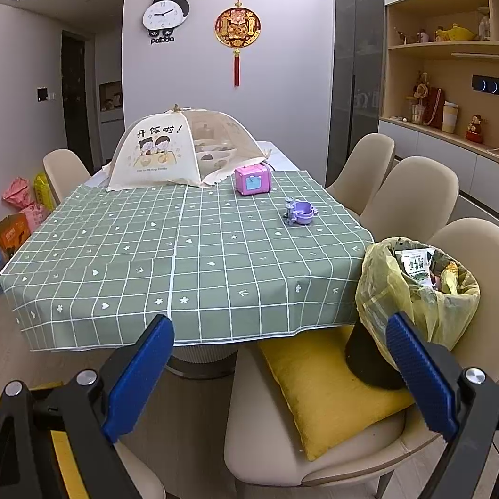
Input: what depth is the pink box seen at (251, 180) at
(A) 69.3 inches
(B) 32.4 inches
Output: B
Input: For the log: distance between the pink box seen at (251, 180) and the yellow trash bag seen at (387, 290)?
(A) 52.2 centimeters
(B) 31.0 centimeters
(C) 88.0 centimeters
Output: A
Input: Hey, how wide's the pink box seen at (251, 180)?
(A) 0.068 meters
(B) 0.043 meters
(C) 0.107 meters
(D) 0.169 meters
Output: C
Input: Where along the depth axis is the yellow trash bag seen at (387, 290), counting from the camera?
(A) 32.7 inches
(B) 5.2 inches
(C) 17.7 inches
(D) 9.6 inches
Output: C
